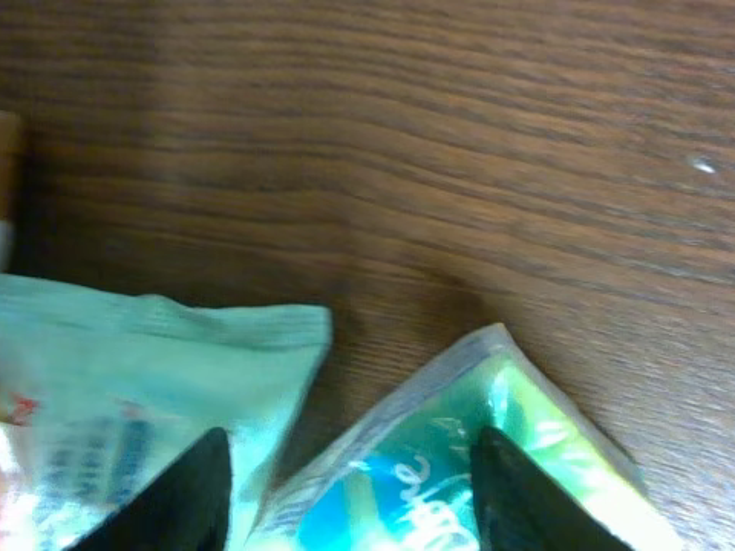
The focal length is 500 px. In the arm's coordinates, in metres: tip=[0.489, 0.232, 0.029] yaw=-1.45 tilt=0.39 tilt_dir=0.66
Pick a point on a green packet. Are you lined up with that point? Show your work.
Green packet: pixel (395, 475)
Spot straight below the gripper: (352, 441)
Error right in the picture: about 0.009 m
Error up in the picture: about -0.005 m
Picture right, in the arm's axes = (cos(yaw), sin(yaw)) = (cos(-1.45), sin(-1.45)) = (0.121, -0.993)
Picture up, in the arm's axes = (-sin(yaw), cos(yaw)) = (0.993, 0.121)
Move = error right * picture right + error up * picture up = 0.009 * (0.121, -0.993) + (-0.005) * (0.993, 0.121) = (-0.004, -0.010) m
Goal = tip + move = (0.489, 0.232) + (-0.004, -0.010) = (0.485, 0.222) m
Length of the move = sqrt((-0.004)^2 + (-0.010)^2) = 0.011 m
Lined up (within 0.02 m)? 0.011 < 0.02, so yes
